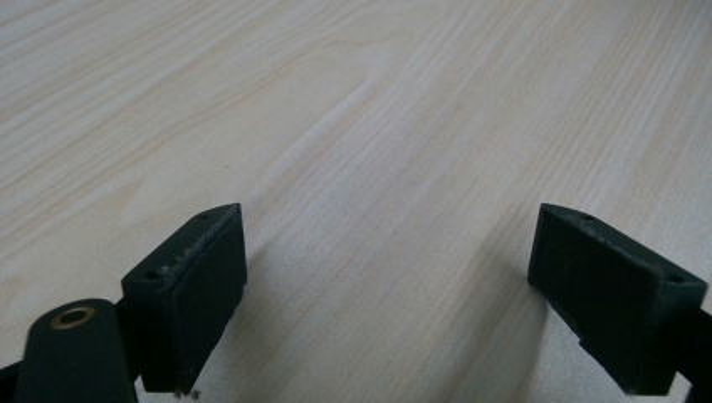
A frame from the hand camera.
Is the spot at pixel (182, 222) more distant from the camera than 220 millimetres?

No

Find out if the spot at pixel (331, 192) is farther than 260 millimetres from the camera

No

Order the spot at pixel (650, 289) and the spot at pixel (12, 175) by distance to the camera: which is closest?

The spot at pixel (650, 289)

Which has more distance from the camera: the spot at pixel (240, 227) or the spot at pixel (178, 126)?

The spot at pixel (178, 126)

Estimate, in the real 3D scene, the distance from the spot at pixel (240, 227) to the spot at pixel (331, 192). A rough figure will do.

Around 37 millimetres

Estimate the true distance between the spot at pixel (12, 175) and the spot at pixel (178, 126). A rough figure will do.

Around 54 millimetres

Tell me the distance from the viewpoint to the spot at pixel (417, 89). A rough figure will do.

Around 136 millimetres

